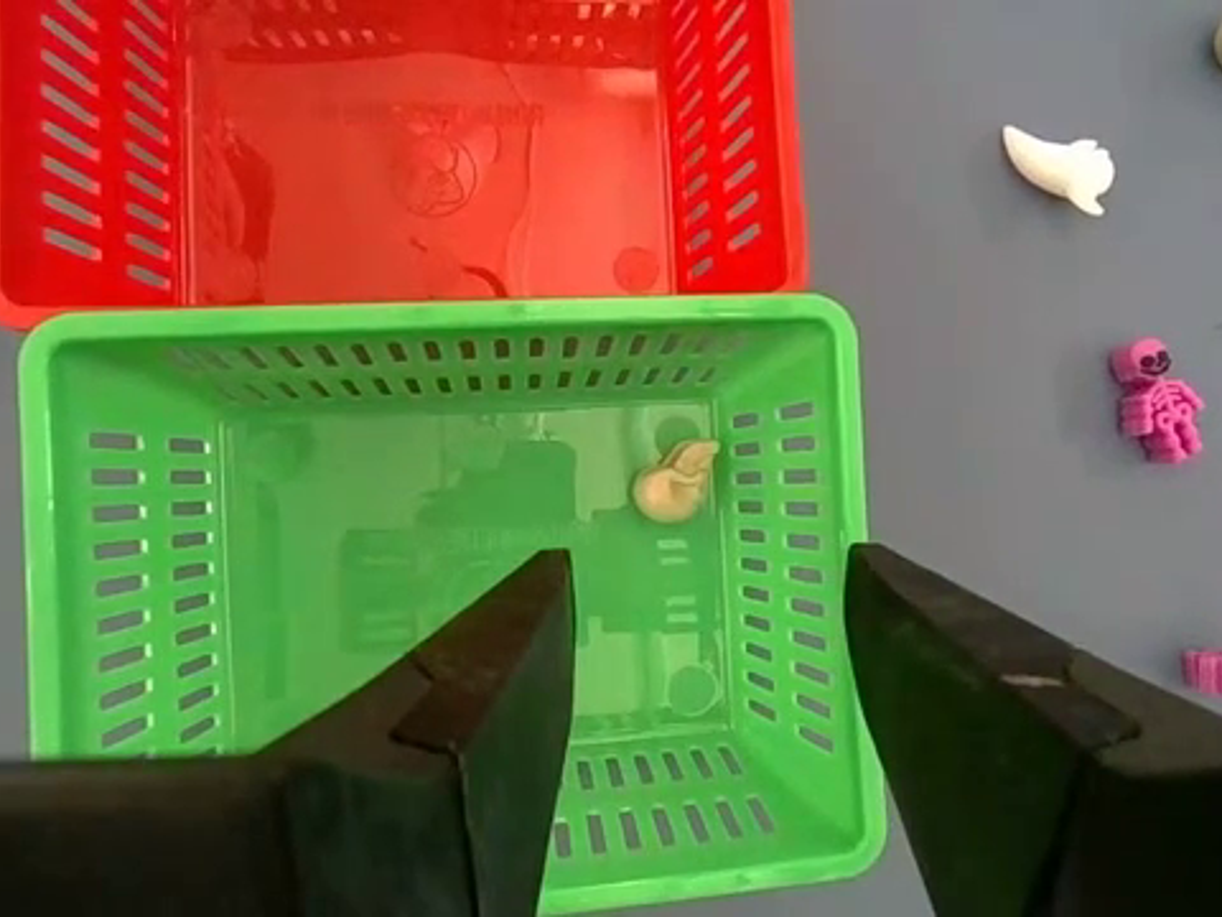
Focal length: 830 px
- With the green basket at pixel (441, 587) as the reference, is the cream skull at pixel (673, 480) to its left or right in the image?
- Right
- Is the cream skull at pixel (673, 480) too wide for gripper fingers that max out at 2.9 centimeters?
- No
